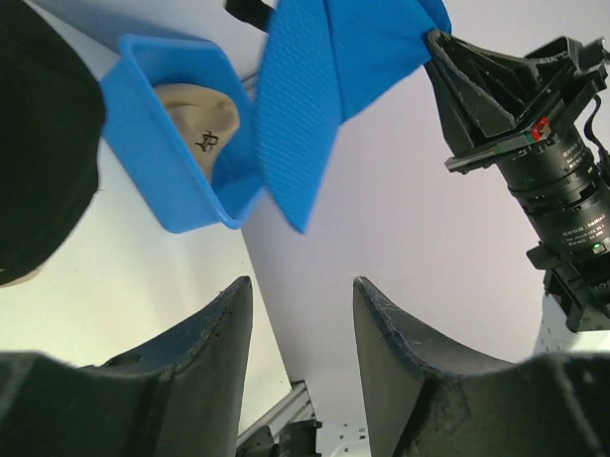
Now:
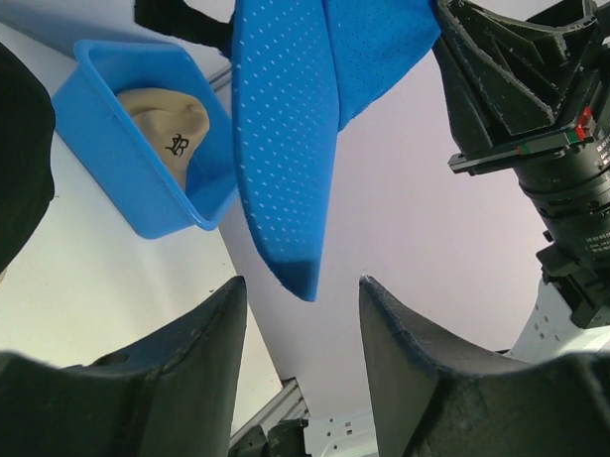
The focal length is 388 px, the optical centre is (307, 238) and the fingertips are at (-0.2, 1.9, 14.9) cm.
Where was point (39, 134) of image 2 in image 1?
[91, 127]
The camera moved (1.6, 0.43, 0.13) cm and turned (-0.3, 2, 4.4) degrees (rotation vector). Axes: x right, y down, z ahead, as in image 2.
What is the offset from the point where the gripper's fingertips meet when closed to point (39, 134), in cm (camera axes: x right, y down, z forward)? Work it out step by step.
In image 1: (91, 127)
Lens distortion: small, but the shift is too small to rely on once the turn is undone
Depth by eye ≈ 23.9 cm
Right of the camera ≈ -16.8 cm
Down from the camera ≈ -6.5 cm
From the fingertips = (right, down, depth) - fingertips = (-16.8, -6.5, 23.9) - (-0.2, 1.9, 14.9) = (-16.6, -8.4, 9.0) cm
Between the fingers? no
